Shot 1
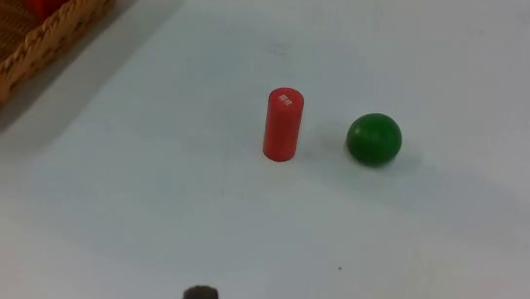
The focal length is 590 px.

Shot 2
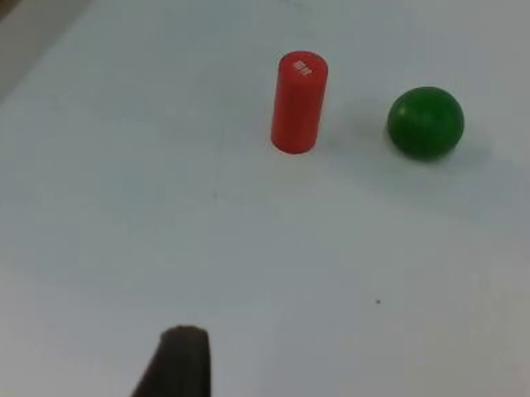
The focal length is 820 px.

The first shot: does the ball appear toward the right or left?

Right

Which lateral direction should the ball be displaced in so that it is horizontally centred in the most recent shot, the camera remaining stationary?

Left

